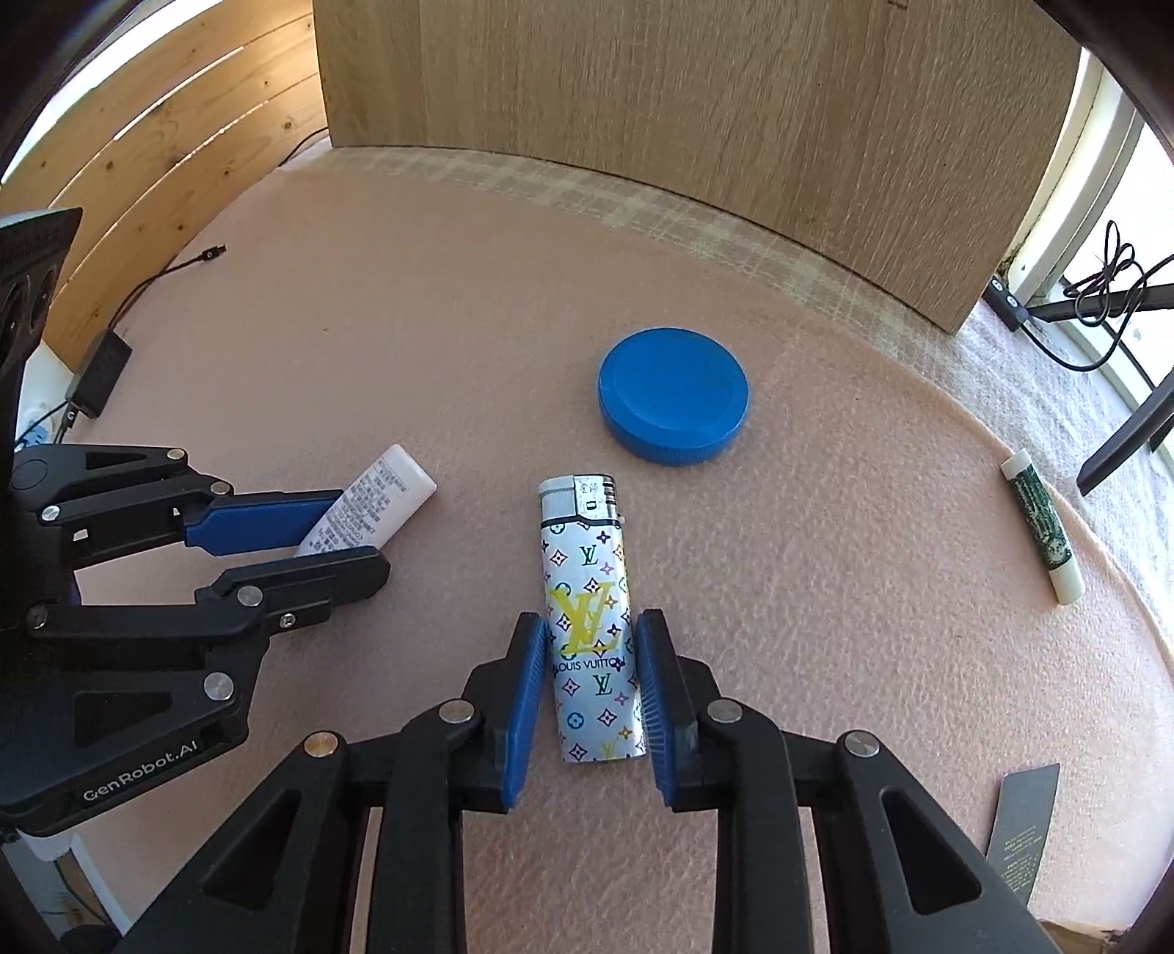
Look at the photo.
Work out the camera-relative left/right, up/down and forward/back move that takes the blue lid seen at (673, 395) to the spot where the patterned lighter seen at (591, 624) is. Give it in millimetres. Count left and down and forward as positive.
26, 67, -24
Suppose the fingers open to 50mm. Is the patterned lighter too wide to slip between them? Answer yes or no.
no
